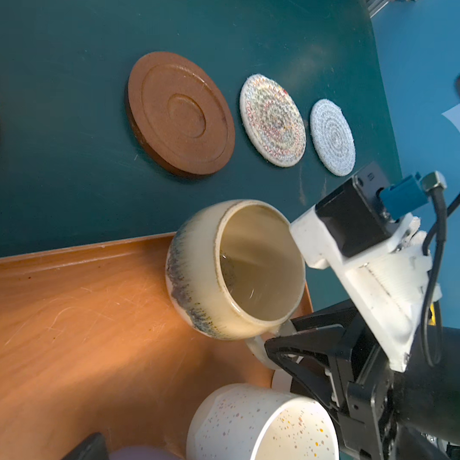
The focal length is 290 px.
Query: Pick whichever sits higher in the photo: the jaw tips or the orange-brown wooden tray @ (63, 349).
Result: the orange-brown wooden tray @ (63, 349)
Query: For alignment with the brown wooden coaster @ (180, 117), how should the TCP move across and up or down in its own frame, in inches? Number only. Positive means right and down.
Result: [-2.4, -3.5]
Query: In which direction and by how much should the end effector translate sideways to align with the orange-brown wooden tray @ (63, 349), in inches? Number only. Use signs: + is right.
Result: -4.9
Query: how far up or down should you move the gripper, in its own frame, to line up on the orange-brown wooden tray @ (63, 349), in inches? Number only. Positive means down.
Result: 1.7
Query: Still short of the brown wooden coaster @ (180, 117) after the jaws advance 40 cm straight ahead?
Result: no
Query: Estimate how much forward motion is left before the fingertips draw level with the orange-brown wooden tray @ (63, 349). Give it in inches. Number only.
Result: 3.7
